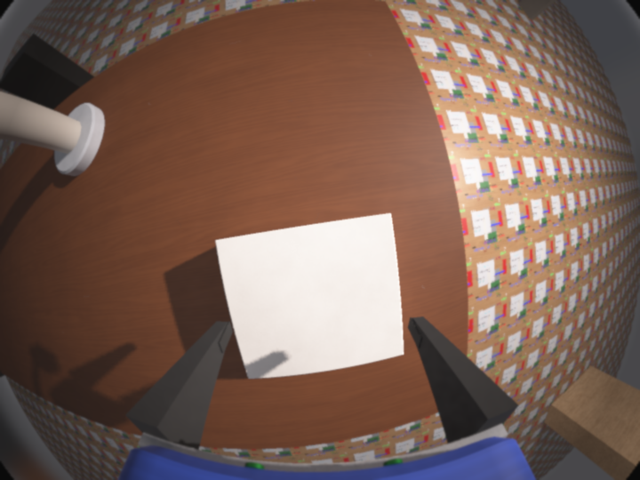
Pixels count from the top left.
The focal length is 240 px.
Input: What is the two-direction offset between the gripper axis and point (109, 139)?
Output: left by 23.2cm / up by 12.9cm
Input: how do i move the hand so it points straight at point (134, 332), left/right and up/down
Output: left by 19.7cm / down by 7.5cm
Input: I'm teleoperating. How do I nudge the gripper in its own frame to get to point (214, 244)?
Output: left by 8.8cm / up by 1.5cm / forward by 8.5cm
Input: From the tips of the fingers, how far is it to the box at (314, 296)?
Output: 4.1cm
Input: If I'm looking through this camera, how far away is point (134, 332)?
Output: 19.1cm
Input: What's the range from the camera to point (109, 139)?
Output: 18.0cm
